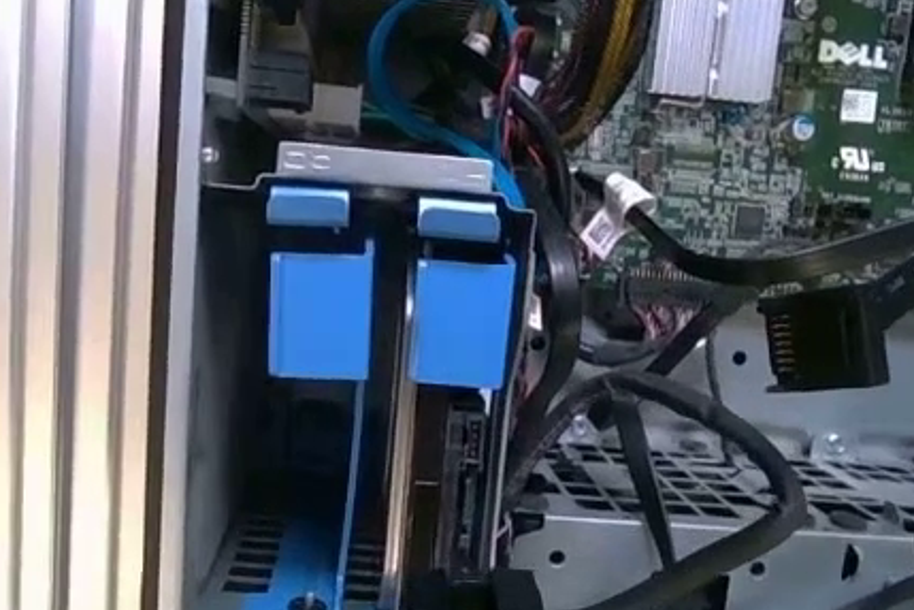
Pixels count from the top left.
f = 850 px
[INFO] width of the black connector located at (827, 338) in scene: 1.5 cm
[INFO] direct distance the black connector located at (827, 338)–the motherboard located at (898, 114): 24.7 cm
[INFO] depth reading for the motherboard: 30.8 cm
